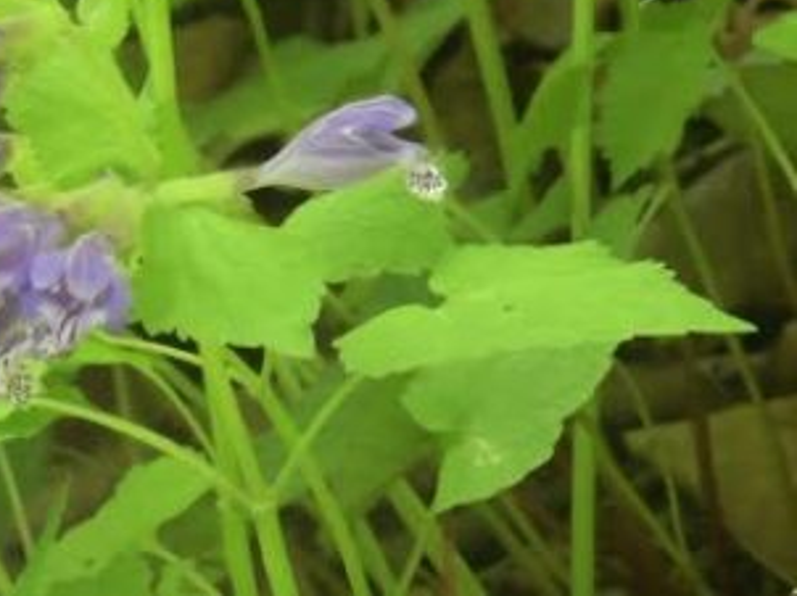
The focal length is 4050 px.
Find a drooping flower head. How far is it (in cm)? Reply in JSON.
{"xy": [1, 262], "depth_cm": 42.5}
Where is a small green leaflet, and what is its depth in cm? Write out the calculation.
Location: (529, 309)
Endpoints: (344, 336), (750, 325)
Span in pixels = sqrt((750 - 344)**2 + (336 - 325)**2) = 406 px
Actual span ~ 4.4 cm
Depth = focal length * actual span / span in pixels = 4050 * 4.4 / 406 = 43.9 cm
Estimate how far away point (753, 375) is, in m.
0.614
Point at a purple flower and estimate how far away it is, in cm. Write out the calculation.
Location: (352, 151)
Endpoints: (246, 175), (420, 146)
Span in pixels = sqrt((420 - 246)**2 + (175 - 146)**2) = 176 px
Actual span ~ 2.0 cm
Depth = focal length * actual span / span in pixels = 4050 * 2.0 / 176 = 46.0 cm
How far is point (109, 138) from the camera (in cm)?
44.4
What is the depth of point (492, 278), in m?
0.446
